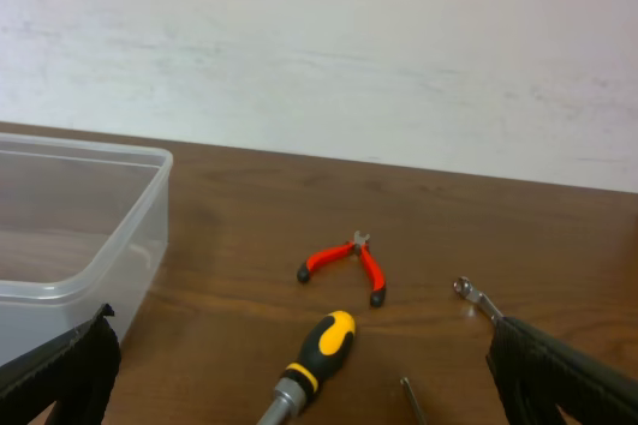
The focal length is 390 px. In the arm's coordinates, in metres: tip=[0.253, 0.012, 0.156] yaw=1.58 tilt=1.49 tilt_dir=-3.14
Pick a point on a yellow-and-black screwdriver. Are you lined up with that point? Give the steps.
Yellow-and-black screwdriver: at (306, 371)
Where the gripper would land if lowered vertically: below the picture
Error right in the picture ≈ 0.014 m
Error up in the picture ≈ 0.108 m
Picture right, in the arm's axes = (cos(yaw), sin(yaw)) = (cos(1.58), sin(1.58)) = (-0.009, 1.000)
Picture up, in the arm's axes = (-sin(yaw), cos(yaw)) = (-1.000, -0.009)
Move = error right × picture right + error up × picture up = 0.014 × (-0.009, 1.000) + 0.108 × (-1.000, -0.009) = (-0.108, 0.013) m
Goal = tip + move = (0.253, 0.012) + (-0.108, 0.013) = (0.145, 0.025) m
Distance to move = √((-0.108)² + 0.013²) = 0.109 m
Lined up (within 0.02 m)? 0.109 ≥ 0.02, so no
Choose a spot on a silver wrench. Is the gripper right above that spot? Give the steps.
Silver wrench: at (477, 298)
Where the gripper would land if lowered vertically: below the picture
Error right in the picture ≈ 0.177 m
Error up in the picture ≈ 0.213 m
Picture right, in the arm's axes = (cos(yaw), sin(yaw)) = (cos(1.58), sin(1.58)) = (-0.009, 1.000)
Picture up, in the arm's axes = (-sin(yaw), cos(yaw)) = (-1.000, -0.009)
Move = error right × picture right + error up × picture up = 0.177 × (-0.009, 1.000) + 0.213 × (-1.000, -0.009) = (-0.215, 0.175) m
Goal = tip + move = (0.253, 0.012) + (-0.215, 0.175) = (0.038, 0.187) m
Distance to move = √((-0.215)² + 0.175²) = 0.277 m
Lined up (within 0.02 m)? 0.277 ≥ 0.02, so no
